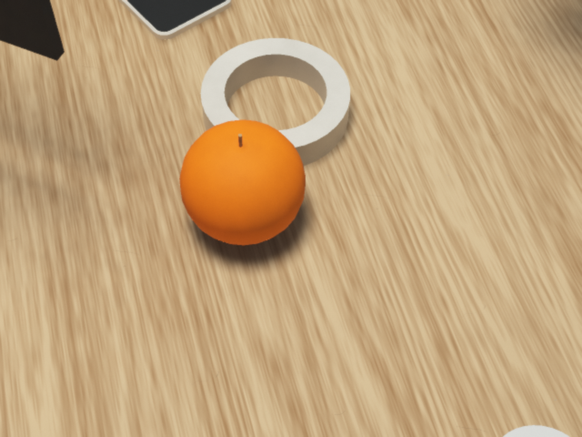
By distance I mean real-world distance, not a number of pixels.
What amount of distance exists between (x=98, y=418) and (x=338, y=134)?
263 millimetres

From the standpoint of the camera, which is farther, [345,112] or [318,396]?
[345,112]

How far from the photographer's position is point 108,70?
0.694 meters

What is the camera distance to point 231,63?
667 mm

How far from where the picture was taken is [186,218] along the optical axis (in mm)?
615

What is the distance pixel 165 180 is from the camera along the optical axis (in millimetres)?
633

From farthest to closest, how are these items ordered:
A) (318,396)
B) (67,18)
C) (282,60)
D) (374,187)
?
(67,18) > (282,60) > (374,187) > (318,396)

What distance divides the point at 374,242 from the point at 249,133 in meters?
0.118

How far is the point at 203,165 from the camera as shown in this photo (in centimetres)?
55.3

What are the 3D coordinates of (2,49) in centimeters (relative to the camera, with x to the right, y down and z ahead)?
(-23.2, -13.5, 70.6)

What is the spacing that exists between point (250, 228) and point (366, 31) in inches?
9.66

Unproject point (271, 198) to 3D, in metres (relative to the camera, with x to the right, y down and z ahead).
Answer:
(-0.012, -0.012, 0.550)

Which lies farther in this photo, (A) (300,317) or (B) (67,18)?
(B) (67,18)

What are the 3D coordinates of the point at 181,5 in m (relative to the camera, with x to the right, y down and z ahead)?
(-0.090, -0.175, 0.725)

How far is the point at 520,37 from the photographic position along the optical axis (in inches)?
28.31

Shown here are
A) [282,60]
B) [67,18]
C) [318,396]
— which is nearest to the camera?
[318,396]

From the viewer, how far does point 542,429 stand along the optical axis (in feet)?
1.674

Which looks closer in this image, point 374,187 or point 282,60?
point 374,187

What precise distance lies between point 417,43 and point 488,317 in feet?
0.825

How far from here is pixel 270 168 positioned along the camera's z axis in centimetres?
55.0

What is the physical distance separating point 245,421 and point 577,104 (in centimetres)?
35.7

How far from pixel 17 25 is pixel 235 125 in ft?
0.476

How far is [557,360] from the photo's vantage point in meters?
0.556
